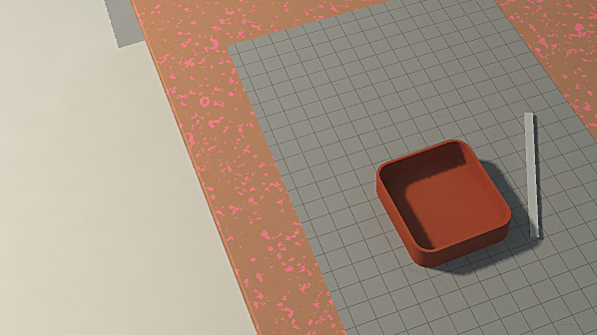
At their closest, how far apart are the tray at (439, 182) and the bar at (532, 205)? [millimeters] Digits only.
21
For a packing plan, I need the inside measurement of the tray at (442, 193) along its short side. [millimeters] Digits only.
97
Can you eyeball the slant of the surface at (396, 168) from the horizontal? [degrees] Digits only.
89
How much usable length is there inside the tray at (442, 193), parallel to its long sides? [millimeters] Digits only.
110
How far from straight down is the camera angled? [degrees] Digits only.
38
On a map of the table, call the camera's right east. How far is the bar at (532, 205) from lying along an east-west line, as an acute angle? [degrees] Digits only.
83
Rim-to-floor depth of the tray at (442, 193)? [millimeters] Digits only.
25
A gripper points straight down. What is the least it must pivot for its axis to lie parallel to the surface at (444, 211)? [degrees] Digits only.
90
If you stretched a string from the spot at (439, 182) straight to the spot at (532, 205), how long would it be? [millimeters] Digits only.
96
